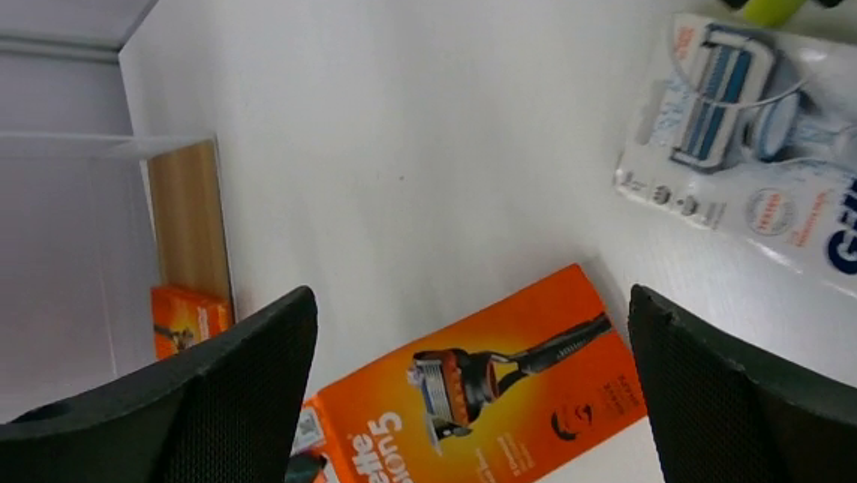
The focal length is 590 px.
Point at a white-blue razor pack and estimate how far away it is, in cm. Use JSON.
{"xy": [806, 149], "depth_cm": 27.3}
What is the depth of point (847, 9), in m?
0.270
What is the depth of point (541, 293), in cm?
35.8
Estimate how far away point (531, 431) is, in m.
0.332
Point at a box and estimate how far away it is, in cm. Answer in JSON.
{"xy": [477, 408], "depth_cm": 33.3}
